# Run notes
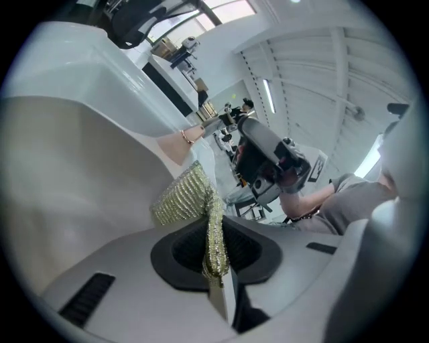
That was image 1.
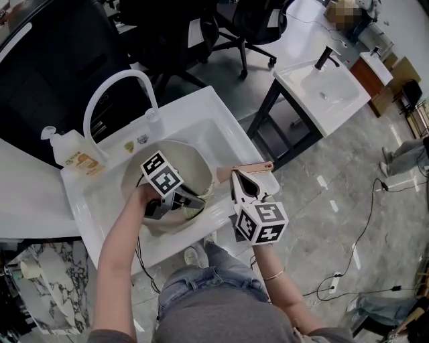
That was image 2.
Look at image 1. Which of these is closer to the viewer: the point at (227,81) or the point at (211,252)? The point at (211,252)
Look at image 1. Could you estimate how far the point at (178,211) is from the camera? 0.117 m
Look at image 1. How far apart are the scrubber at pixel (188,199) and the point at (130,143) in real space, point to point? 0.095 m
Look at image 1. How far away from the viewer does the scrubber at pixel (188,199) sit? 0.117 m
